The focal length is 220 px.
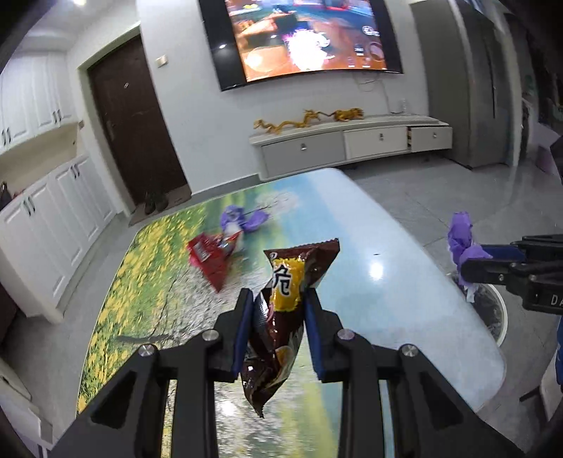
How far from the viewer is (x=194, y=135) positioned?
1430mm

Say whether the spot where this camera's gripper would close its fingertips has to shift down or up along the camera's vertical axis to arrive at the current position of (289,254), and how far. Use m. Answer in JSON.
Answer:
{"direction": "up", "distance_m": 0.025}

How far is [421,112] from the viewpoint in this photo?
152.8 centimetres

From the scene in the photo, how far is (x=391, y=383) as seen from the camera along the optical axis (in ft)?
0.20

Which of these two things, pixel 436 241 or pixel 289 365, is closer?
pixel 289 365

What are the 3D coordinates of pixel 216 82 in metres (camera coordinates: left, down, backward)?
(0.449, -1.113, -1.214)

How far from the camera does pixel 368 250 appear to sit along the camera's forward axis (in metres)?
0.29

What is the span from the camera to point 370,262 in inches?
10.76

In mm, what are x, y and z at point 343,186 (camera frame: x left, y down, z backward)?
(-142, -112, -454)

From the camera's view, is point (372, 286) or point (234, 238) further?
point (234, 238)

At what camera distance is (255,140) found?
1345mm

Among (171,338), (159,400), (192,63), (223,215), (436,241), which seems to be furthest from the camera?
(192,63)

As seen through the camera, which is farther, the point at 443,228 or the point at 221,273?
the point at 443,228

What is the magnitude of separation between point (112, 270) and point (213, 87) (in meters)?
1.54

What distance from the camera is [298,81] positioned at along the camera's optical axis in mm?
1295

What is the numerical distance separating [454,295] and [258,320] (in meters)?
0.25

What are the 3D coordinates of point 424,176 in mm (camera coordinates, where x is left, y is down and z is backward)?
(-1124, -468, -1347)

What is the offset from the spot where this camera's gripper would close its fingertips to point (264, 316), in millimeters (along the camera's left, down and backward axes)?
(7, 4, 30)

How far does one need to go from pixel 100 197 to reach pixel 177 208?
1.05 m

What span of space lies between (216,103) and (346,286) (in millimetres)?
1575

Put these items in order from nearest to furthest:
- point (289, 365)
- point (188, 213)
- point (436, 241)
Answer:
1. point (289, 365)
2. point (188, 213)
3. point (436, 241)

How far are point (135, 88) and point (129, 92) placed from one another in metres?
0.09

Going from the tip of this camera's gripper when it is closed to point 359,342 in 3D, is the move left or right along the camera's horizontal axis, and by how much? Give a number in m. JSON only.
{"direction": "right", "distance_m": 0.031}

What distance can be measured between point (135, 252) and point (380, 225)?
1.723 feet

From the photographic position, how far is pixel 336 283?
0.26m

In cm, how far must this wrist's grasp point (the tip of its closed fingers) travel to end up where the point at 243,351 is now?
5.3

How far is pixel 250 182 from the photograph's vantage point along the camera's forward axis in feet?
5.63
